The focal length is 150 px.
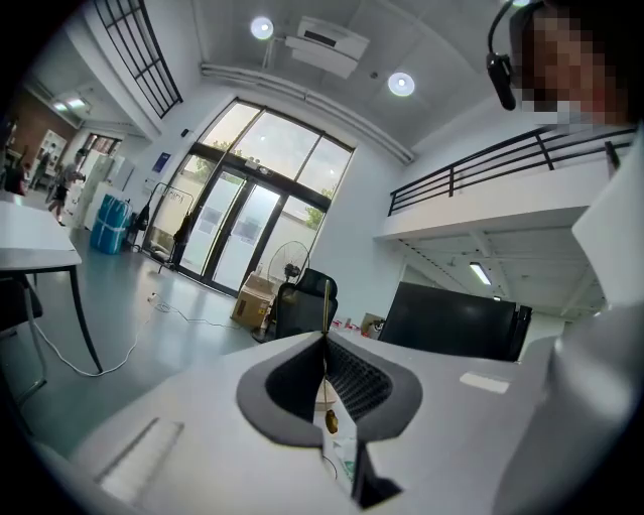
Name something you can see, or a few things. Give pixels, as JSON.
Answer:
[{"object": "stick", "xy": [326, 314]}]

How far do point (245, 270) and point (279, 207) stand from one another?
1505mm

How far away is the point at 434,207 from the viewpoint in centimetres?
201.3

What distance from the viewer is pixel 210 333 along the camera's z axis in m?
1.405

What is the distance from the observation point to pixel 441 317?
0.313 m

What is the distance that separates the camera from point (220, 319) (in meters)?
1.802

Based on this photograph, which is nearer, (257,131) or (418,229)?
(418,229)

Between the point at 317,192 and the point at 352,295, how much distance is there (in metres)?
2.408

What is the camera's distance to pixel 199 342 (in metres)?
1.161

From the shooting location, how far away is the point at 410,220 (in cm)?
245.5

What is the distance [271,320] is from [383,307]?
8.485 feet

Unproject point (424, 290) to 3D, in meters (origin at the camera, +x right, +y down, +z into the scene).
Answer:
(0.300, 0.098, 0.389)

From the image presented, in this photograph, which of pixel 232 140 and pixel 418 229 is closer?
pixel 418 229

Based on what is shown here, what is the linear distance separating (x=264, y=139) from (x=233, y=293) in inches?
140.82

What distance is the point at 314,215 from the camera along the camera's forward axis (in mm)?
3292

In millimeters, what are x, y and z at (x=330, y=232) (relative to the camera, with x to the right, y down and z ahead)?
(167, -524, 3108)

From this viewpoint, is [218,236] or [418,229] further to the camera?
[218,236]

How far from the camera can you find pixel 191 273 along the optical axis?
254.5cm
